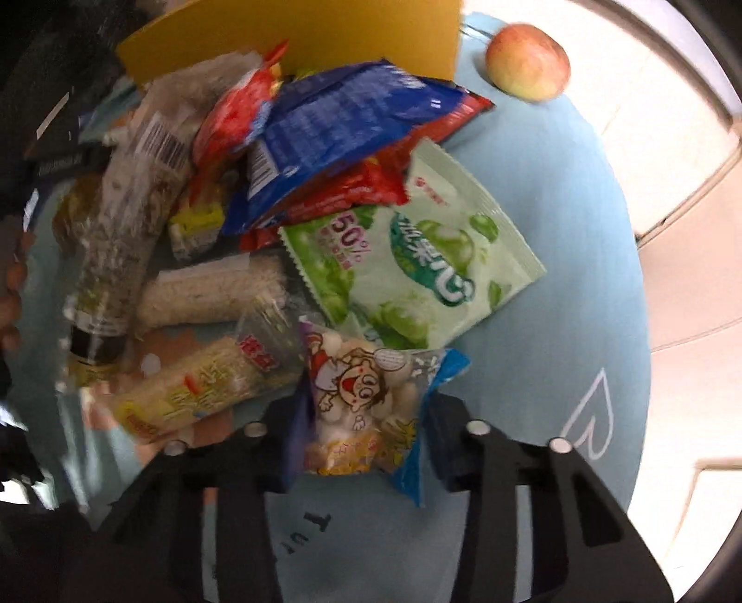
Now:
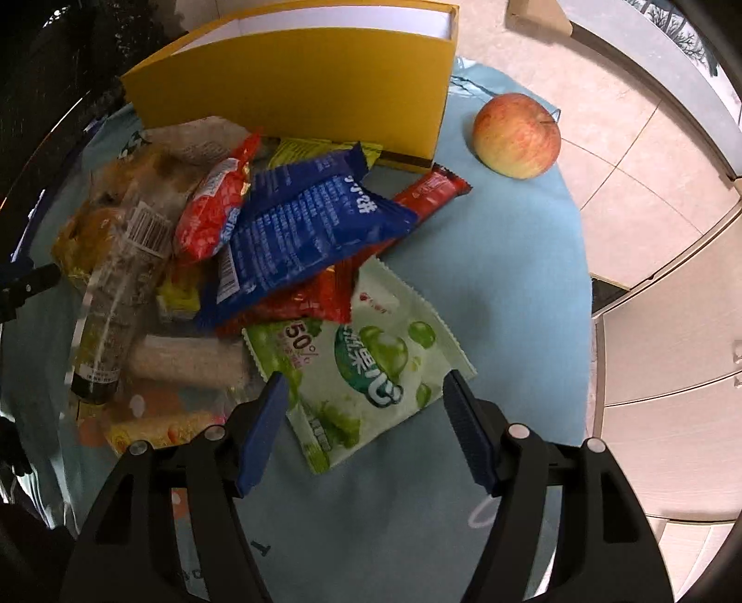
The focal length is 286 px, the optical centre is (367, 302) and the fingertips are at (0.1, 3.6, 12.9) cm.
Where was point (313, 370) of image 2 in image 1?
[366, 269]
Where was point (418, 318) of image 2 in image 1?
[478, 211]
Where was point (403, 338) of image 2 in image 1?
[465, 229]
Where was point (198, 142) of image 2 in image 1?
[210, 77]
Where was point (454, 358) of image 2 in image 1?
[521, 254]
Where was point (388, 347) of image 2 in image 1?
[450, 239]
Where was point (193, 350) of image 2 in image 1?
[218, 271]
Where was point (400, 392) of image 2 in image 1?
[472, 287]
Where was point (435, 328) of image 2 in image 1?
[497, 221]
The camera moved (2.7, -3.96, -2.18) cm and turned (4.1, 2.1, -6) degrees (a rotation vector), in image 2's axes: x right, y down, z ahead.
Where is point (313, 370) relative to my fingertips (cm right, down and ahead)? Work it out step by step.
Same point in image 1: (366, 269)
Lens distortion: small
Corrected for the turn = (366, 269) rotated by (-4.1, -2.1, 6) degrees = (358, 289)
Shift in y = 289 - 370 = -81 px
Pixels from centre = 289 - 302 = -13 px
Depth = (focal length * move down - pixels from centre * move ahead) / shift = (286 * (-3.96) - (-13) * (-2.18)) / (-81) = (-1132.56 - 28.34) / (-81) = -1160.9 / (-81) = 14.3 cm
Right of the camera = (x - centre x) * depth / focal length = (313 - 367) * 14.3 / 286 = -2.7 cm
Down from the camera = (y - centre y) * depth / focal length = (370 - 302) * 14.3 / 286 = 3.4 cm
From the fingertips = (right, down, depth) - fingertips = (-2.7, 3.4, 14.3) - (0.1, 3.6, 12.9) = (-2.8, -0.2, 1.4) cm
Would the fingertips close on that exact spot? maybe
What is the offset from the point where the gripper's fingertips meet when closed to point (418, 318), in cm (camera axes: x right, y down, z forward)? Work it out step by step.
Same point in image 1: (478, 211)
Lens distortion: too large to triangulate
Depth by eye ≈ 15.0 cm
Right of the camera = (x - centre x) * depth / focal length = (418 - 367) * 15.0 / 286 = 2.7 cm
Down from the camera = (y - centre y) * depth / focal length = (318 - 302) * 15.0 / 286 = 0.8 cm
From the fingertips = (right, down, depth) - fingertips = (2.7, 0.8, 15.0) - (0.1, 3.6, 12.9) = (2.6, -2.8, 2.1) cm
Would the fingertips close on that exact spot? no
